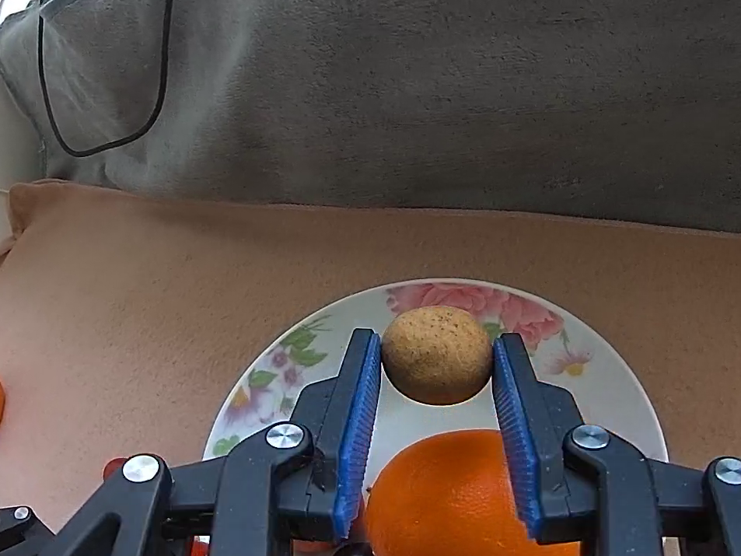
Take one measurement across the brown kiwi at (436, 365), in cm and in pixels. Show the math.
True size ≈ 2.6 cm
Opposite edges: (436, 305), (436, 405)
Apparent size = 405 - 305 = 100 px
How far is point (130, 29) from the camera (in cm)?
22.1
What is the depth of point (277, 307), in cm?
25.5
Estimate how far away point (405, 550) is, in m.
0.114
